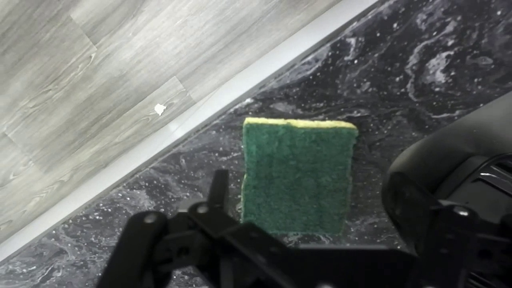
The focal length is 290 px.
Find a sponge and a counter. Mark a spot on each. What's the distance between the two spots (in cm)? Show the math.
Sponge: pixel (298, 176), depth ≈ 18.5 cm
Counter: pixel (436, 75), depth ≈ 17.8 cm
Offset in the image plane ≈ 10.3 cm
Depth offset = 18.5 - 17.8 = 0.7 cm
Distance = √(offset in the image plane² + depth offset²) = √(10.3² + 0.7²) = 10.3 cm
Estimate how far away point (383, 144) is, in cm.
19.5
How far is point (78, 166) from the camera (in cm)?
133.8
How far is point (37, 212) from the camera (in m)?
1.458
